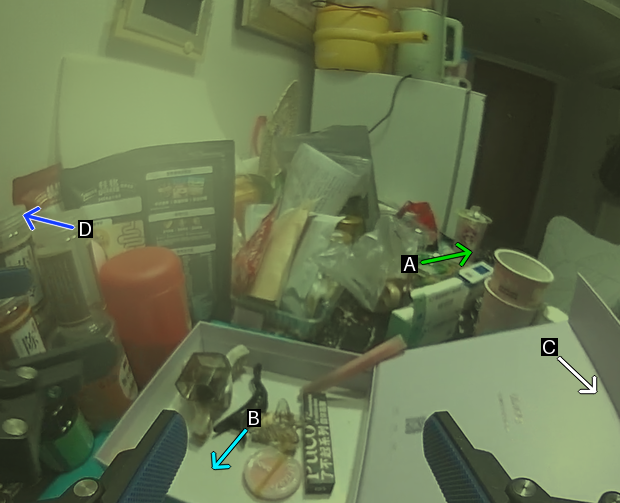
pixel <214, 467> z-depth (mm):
284
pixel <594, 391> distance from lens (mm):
208
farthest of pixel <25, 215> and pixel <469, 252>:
pixel <469, 252>
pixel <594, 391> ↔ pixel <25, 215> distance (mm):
540
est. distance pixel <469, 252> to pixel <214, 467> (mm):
730
